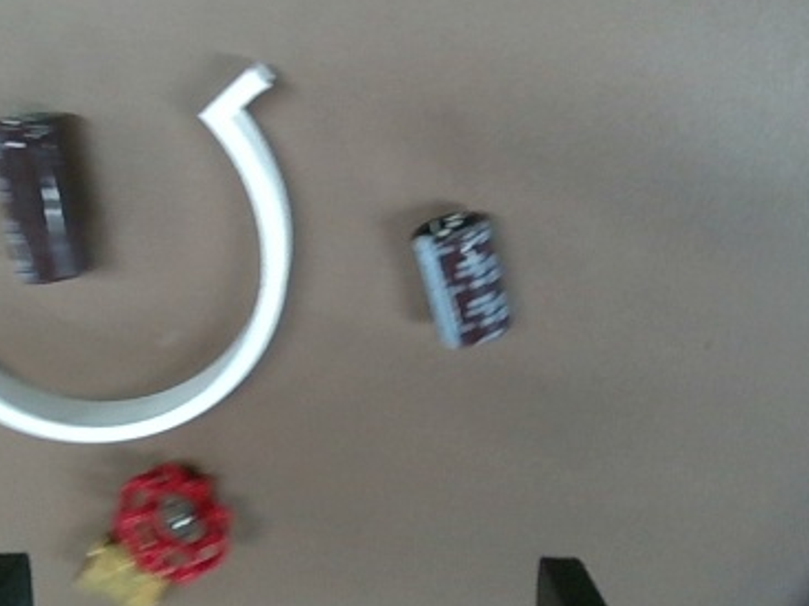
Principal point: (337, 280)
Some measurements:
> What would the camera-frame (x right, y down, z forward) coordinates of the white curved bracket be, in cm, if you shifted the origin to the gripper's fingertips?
[-11.1, -0.6, 19.4]
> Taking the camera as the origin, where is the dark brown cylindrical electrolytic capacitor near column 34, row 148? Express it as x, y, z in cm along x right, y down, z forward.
[-11.2, -4.9, 31.4]
